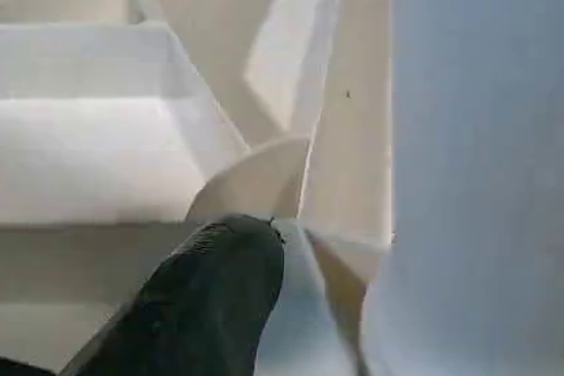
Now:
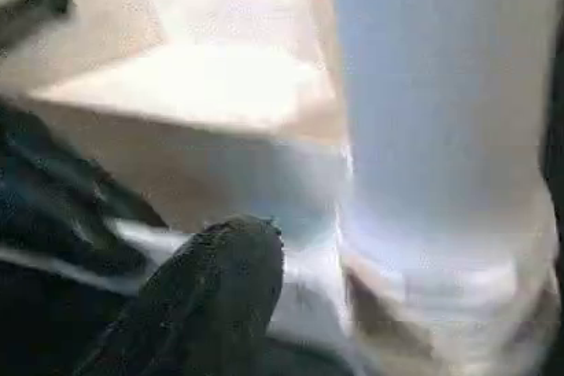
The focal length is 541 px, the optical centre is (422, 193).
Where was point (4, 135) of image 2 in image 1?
out of view
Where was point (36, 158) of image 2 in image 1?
out of view
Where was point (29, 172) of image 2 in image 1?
out of view
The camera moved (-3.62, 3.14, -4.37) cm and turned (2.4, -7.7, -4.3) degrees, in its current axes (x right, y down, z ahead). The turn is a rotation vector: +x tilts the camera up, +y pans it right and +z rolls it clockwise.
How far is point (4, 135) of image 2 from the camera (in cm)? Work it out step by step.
In image 1: out of view, so can't triangulate
Depth: about 16.3 cm
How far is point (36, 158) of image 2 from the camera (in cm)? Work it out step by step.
In image 1: out of view, so can't triangulate
Depth: about 16.3 cm
